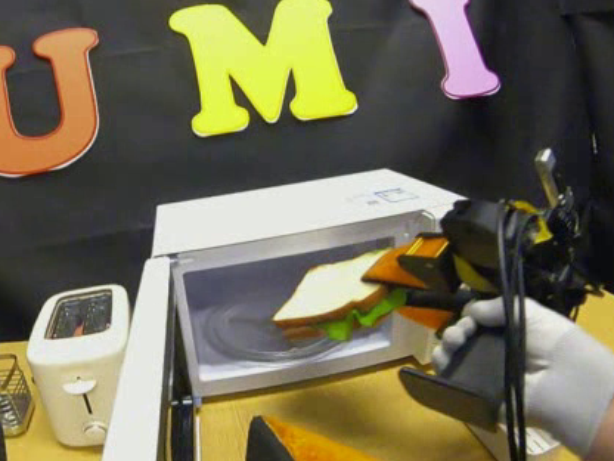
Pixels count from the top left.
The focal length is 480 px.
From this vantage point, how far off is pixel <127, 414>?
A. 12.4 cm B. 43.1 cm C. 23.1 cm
C.
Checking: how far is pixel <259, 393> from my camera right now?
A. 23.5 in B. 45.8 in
A.
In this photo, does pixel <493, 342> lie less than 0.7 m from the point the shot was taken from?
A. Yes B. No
A.
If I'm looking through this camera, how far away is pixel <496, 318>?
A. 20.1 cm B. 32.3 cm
B.
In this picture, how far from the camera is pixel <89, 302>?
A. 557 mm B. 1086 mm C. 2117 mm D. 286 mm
A.
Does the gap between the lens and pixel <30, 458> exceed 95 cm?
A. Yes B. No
B.
